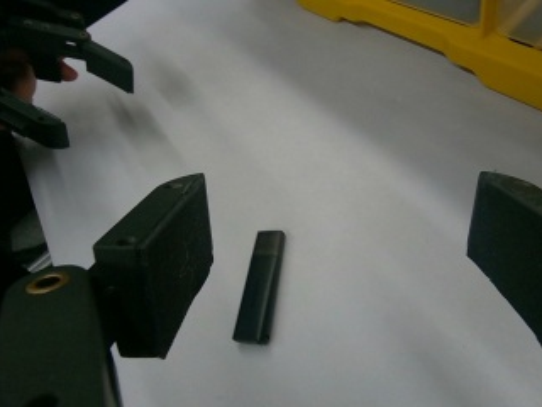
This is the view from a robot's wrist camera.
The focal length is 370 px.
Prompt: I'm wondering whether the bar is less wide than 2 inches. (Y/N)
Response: Y.

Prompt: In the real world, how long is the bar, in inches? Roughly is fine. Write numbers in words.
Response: Two inches.

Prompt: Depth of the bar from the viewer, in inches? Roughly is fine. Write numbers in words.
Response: Seven inches.

